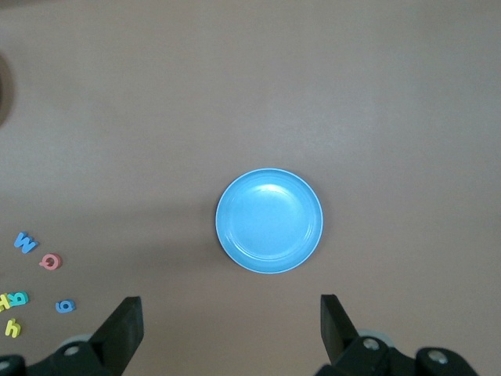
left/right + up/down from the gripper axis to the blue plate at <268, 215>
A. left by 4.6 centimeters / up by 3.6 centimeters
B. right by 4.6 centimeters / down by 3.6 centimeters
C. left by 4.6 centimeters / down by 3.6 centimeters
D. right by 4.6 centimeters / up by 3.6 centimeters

B

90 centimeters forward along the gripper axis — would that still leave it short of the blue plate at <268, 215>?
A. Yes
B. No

B

